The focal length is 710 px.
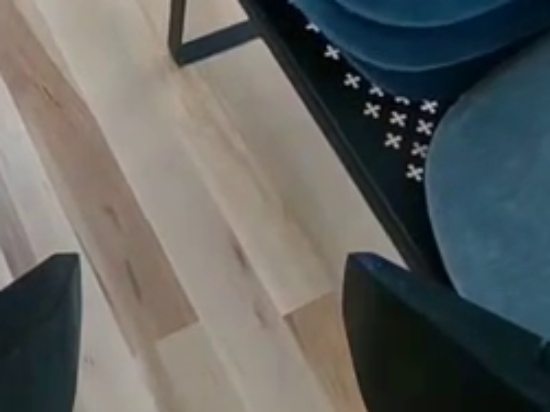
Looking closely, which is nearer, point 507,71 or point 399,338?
point 399,338

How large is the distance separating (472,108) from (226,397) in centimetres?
21.3

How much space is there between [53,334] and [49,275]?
13 mm

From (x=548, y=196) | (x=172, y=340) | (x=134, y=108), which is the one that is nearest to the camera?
(x=548, y=196)

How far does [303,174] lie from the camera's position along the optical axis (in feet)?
1.529

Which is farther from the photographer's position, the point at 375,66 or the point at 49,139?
the point at 49,139

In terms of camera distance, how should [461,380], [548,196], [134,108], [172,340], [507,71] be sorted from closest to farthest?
[461,380]
[548,196]
[507,71]
[172,340]
[134,108]

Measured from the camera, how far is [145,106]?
1.533 ft

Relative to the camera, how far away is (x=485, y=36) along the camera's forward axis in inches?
11.19

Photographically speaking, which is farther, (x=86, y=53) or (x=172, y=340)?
(x=86, y=53)

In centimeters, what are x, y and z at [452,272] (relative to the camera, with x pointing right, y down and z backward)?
(6.0, 2.3, -26.4)

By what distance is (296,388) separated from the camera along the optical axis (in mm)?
412

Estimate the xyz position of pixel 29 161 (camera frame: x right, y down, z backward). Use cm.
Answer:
(-15.8, -2.9, -43.7)

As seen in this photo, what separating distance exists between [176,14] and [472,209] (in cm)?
25.2

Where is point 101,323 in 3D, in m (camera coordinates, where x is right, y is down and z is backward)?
(-0.101, 0.068, -0.406)

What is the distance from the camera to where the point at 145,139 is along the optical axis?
0.458 m

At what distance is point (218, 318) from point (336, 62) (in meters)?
0.177

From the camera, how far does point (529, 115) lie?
0.866ft

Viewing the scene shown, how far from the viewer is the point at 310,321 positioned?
428mm

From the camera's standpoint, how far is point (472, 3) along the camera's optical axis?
0.900 feet

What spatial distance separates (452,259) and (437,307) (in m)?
0.180

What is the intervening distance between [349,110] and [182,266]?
0.168m

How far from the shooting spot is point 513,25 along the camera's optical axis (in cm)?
28.3
